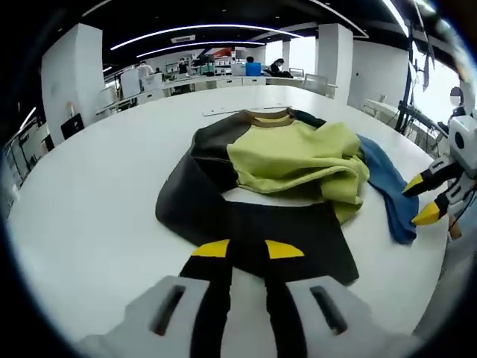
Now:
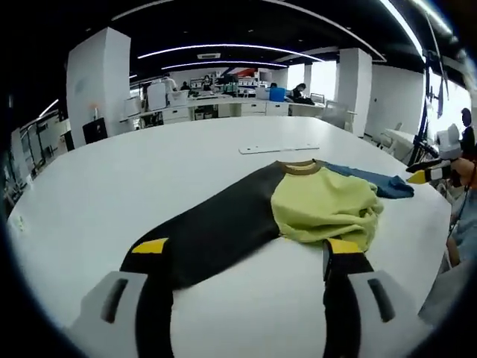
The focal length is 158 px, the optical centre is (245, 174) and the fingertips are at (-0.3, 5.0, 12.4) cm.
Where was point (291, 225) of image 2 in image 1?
[253, 174]
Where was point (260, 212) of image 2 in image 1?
[215, 162]
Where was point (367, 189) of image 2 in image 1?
[348, 132]
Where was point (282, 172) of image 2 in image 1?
[247, 124]
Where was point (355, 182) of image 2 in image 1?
[334, 126]
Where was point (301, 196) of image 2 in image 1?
[268, 145]
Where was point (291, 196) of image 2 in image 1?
[256, 145]
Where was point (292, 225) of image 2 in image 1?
[254, 174]
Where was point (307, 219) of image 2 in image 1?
[275, 166]
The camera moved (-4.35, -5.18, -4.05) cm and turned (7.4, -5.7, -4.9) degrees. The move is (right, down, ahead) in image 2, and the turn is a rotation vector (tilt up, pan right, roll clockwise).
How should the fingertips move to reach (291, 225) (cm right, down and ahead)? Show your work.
In image 1: (253, 174)
Lens distortion: too large to triangulate
Depth: about 22.5 cm
Right of the camera: about 6.9 cm
Down from the camera: about 7.7 cm
From the fingertips = (right, down, depth) - fingertips = (6.9, 7.7, 22.5) - (-0.3, 5.0, 12.4) = (7.2, 2.7, 10.1) cm
Between the fingers? no
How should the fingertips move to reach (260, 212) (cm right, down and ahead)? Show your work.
In image 1: (215, 162)
Lens distortion: small
Without the rotation = (215, 162) rotated by (-7.4, 5.7, 4.9) degrees = (231, 181)
Parallax in y = 181 - 212 = -31 px
Pixels from centre = 181 - 174 = 7 px
Depth = (focal length * move down - pixels from centre * move ahead) / parallax = (158 * (-5.18) - 7 * (-4.05)) / (-31) = (-818.44 - (-28.35)) / (-31) = -790.09 / (-31) = 25.5 cm
Right of the camera = (x - centre x) * depth / focal length = (260 - 245) * 25.5 / 158 = 2.4 cm
Down from the camera = (y - centre y) * depth / focal length = (212 - 174) * 25.5 / 158 = 6.1 cm
From the fingertips = (right, down, depth) - fingertips = (2.4, 6.1, 25.5) - (-0.3, 5.0, 12.4) = (2.7, 1.1, 13.1) cm
Between the fingers? no
